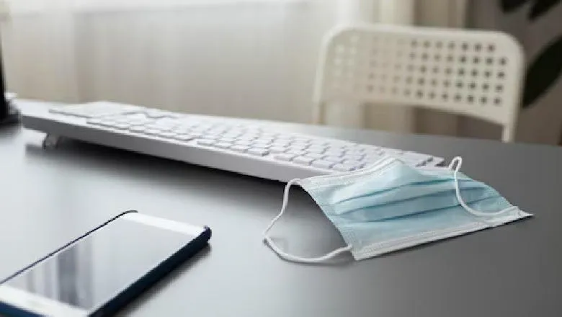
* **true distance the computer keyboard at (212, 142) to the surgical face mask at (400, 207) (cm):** 22.7
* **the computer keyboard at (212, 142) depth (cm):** 99.7
